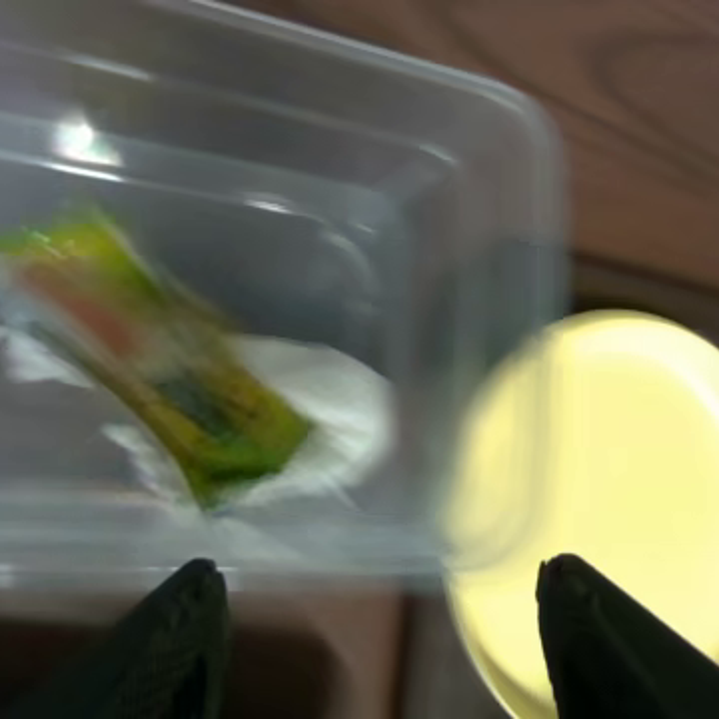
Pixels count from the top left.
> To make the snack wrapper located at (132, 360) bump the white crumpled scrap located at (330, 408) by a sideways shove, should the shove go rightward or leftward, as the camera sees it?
rightward
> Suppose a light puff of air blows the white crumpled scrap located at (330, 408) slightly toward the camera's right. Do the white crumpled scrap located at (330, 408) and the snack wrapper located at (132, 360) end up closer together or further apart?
further apart
